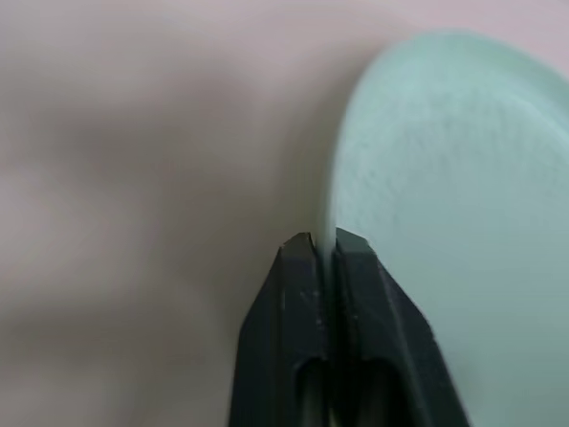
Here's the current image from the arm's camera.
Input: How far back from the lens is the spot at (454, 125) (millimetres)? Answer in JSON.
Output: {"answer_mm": 150}
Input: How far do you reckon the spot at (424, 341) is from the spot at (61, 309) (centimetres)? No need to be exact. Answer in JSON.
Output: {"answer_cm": 8}
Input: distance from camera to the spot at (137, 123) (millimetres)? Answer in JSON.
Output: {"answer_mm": 113}
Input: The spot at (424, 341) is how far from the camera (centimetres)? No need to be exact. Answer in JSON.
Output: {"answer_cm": 6}
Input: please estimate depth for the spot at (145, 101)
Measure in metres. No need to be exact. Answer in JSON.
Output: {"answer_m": 0.12}
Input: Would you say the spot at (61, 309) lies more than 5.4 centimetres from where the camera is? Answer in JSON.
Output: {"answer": true}
